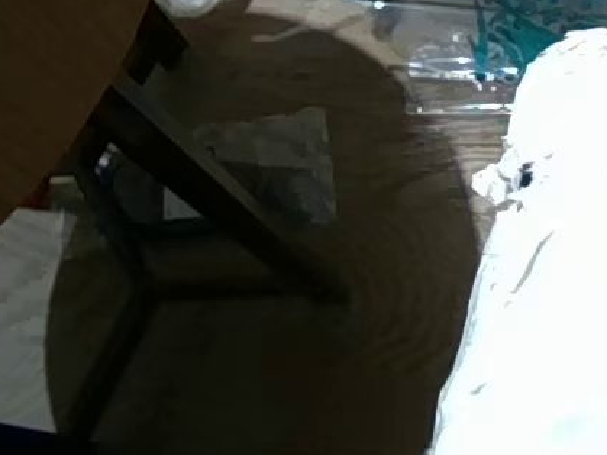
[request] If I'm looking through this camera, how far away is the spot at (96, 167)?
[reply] 0.810 meters
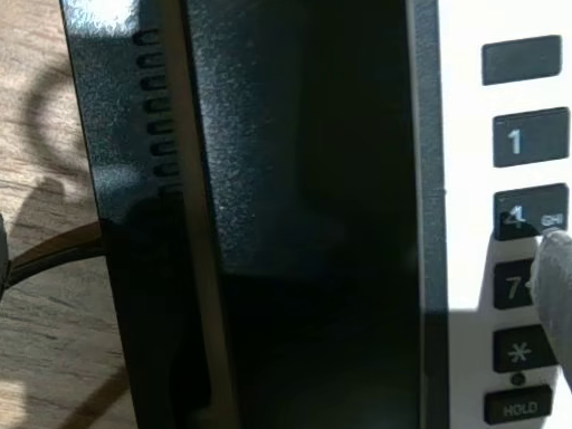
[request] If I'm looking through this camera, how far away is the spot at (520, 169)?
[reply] 0.166 meters
